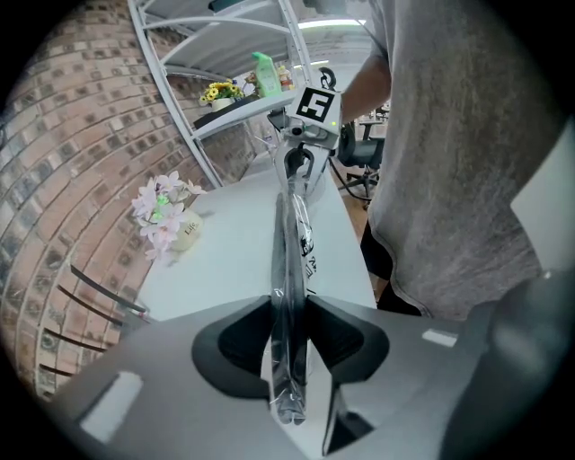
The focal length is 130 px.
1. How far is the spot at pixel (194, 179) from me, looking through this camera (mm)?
approximately 580 millimetres
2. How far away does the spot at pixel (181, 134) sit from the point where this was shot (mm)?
approximately 482 millimetres
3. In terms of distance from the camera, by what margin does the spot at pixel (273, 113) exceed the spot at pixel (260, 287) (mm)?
approximately 1299 millimetres
